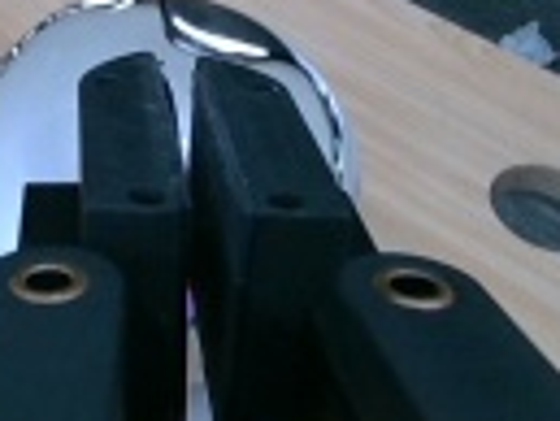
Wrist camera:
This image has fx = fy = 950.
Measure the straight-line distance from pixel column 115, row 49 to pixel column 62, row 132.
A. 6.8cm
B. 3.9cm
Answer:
B. 3.9cm
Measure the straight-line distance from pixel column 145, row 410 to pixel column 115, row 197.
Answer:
1.9cm
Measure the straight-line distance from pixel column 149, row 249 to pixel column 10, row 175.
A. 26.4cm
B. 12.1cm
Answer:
A. 26.4cm
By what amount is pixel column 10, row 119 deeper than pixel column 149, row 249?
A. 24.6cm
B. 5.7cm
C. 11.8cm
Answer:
A. 24.6cm
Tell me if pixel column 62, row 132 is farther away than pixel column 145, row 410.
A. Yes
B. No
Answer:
A. Yes
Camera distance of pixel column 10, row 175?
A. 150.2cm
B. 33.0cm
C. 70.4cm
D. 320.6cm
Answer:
B. 33.0cm
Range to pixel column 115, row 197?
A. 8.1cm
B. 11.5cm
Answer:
A. 8.1cm
